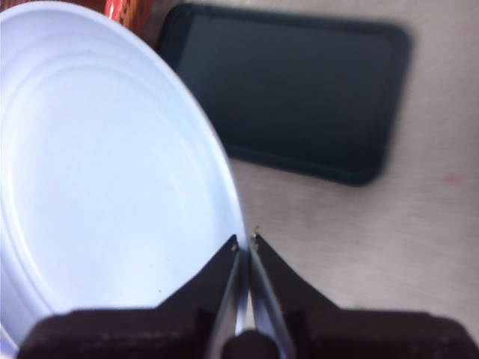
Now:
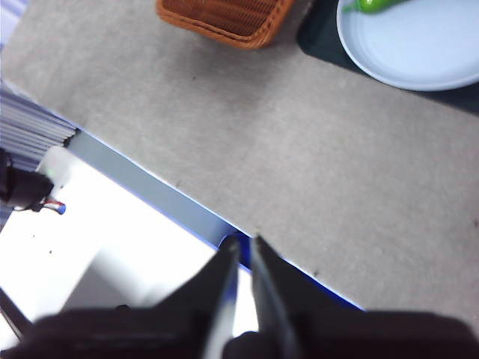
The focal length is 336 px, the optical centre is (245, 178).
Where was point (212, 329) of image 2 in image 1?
on the gripper
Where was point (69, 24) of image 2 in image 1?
out of view
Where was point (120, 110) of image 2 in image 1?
out of view
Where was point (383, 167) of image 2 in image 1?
hidden
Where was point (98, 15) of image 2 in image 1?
out of view
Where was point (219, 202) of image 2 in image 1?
hidden
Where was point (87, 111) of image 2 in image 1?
out of view
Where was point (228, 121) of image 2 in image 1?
hidden
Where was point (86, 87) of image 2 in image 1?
out of view
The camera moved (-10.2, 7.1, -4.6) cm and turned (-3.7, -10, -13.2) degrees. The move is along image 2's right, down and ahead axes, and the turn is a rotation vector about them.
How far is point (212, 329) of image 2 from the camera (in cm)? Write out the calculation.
Same point in image 1: it moves with the camera, so can't triangulate
Depth by eye ~ 9.0 cm
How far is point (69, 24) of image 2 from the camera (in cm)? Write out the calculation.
Same point in image 1: out of view, so can't triangulate
Depth by eye ~ 63.6 cm
